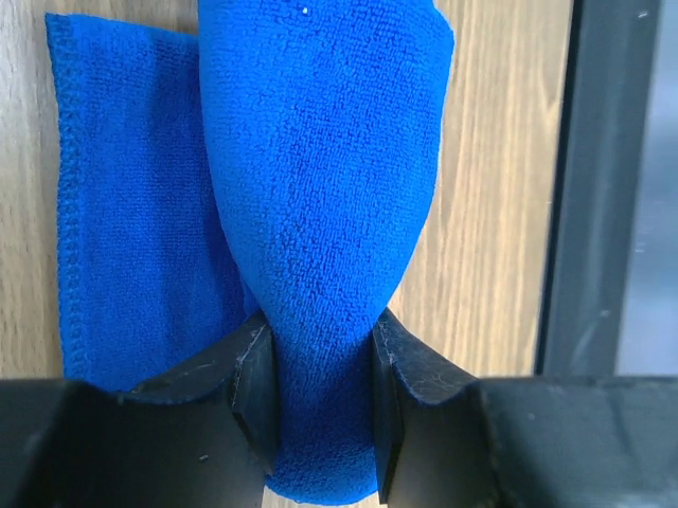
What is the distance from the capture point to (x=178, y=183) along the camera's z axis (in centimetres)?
13.3

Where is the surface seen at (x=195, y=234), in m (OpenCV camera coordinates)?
(-0.049, -0.009, 0.138)

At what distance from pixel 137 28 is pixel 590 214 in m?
0.321

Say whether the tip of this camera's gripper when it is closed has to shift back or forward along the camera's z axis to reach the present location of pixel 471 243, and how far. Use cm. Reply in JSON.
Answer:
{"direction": "forward", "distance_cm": 8.6}

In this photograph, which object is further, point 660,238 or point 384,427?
point 660,238

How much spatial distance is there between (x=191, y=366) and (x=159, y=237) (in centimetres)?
6.0

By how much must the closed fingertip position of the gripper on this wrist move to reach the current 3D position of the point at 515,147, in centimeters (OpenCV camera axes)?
(11.2, -8.5, 10.2)

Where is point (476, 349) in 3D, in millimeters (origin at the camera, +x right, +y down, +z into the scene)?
(81, 54, 250)

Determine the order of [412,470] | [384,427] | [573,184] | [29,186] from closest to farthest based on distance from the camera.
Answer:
[412,470], [384,427], [29,186], [573,184]

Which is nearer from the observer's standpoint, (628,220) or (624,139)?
(624,139)

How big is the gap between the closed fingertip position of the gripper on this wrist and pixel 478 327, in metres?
0.134

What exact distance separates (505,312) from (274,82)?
21.8 centimetres

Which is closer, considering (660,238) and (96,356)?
(96,356)

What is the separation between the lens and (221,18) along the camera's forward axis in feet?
0.335

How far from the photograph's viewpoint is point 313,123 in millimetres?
105

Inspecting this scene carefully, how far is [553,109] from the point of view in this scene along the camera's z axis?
273mm

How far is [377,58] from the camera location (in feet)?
0.348

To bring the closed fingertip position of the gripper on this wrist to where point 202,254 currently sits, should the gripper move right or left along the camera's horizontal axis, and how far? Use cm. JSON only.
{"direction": "left", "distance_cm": 4.1}

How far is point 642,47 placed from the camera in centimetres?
33.5

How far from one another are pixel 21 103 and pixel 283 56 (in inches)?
2.84

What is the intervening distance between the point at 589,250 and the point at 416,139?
273 mm

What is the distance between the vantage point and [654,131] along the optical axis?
1.209ft

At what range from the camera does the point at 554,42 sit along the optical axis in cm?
26.5

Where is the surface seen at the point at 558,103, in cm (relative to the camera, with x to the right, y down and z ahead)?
(14.6, -10.6, 27.6)

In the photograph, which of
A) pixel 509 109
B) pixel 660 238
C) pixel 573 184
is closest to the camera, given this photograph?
pixel 509 109

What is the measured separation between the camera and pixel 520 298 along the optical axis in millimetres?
274
